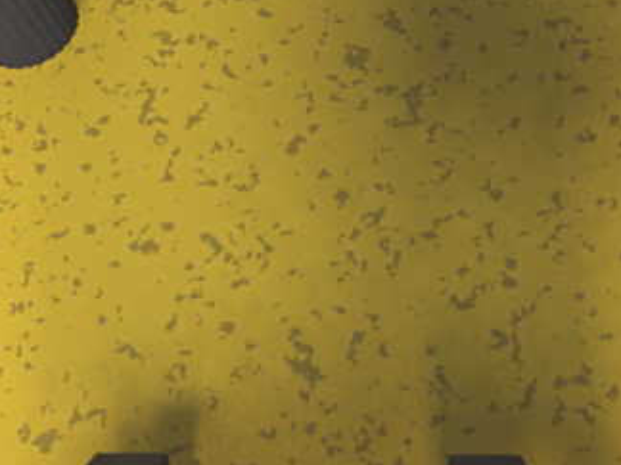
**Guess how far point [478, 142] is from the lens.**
The camera is 14.3 cm from point [478, 142].

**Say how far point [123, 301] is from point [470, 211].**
Approximately 5.9 cm.

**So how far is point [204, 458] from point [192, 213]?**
Just about 4.2 cm.

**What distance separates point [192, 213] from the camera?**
It's about 14.7 cm away.

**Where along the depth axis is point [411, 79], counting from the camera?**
Its depth is about 15.1 cm.

